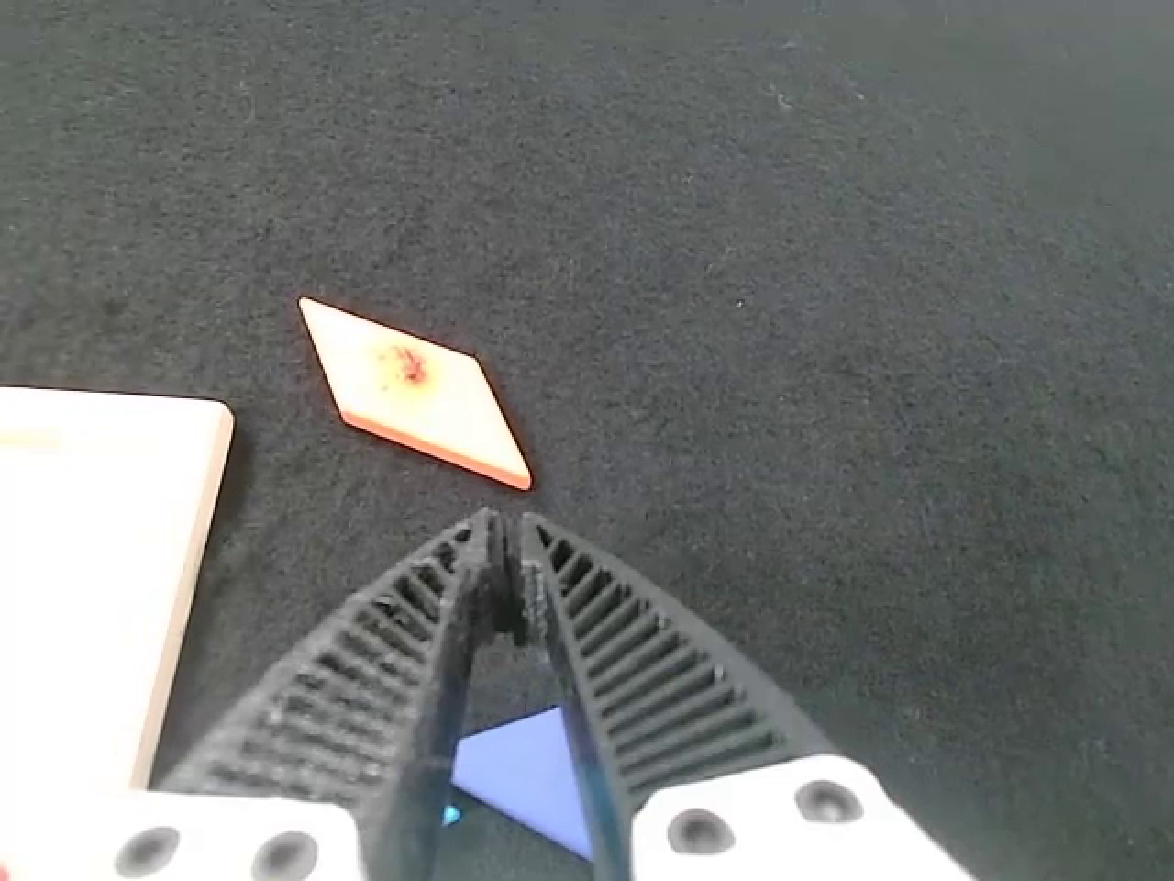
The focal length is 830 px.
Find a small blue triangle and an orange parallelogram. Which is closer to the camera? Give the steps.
Small blue triangle: at (532, 771), depth ~ 16.0 cm
Orange parallelogram: at (415, 391), depth ~ 20.0 cm
Comparison: 16.0 < 20.0
Closer: small blue triangle
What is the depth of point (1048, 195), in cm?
26.1
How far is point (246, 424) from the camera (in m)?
0.202
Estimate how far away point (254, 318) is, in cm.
21.7
